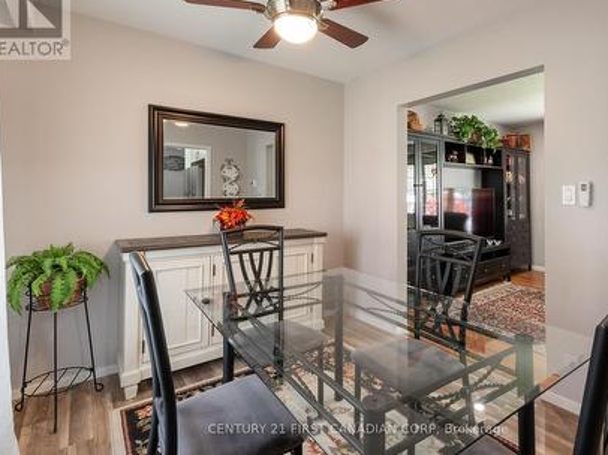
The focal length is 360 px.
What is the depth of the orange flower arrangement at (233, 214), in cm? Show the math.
Edges: (216, 224), (247, 209)
Actual span ≈ 27.1 cm
Span in pixels = sqrt((247 - 216)^2 + (224 - 209)^2) = 34 px
Depth = focal length * actual span / span in pixels = 360 * 27.1 / 34 = 286.9 cm
